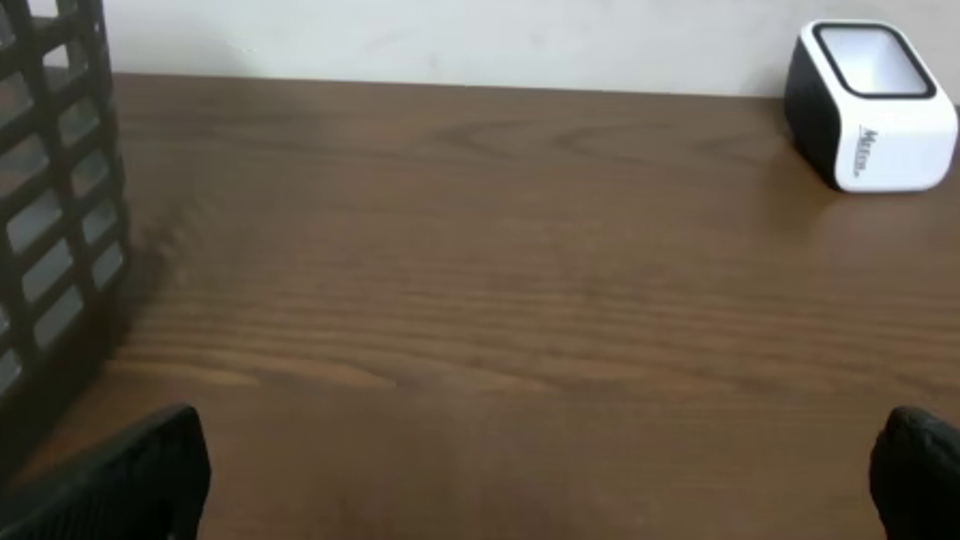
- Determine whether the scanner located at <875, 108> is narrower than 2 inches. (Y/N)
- N
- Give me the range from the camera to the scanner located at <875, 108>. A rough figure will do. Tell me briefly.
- Its depth is about 18 inches.
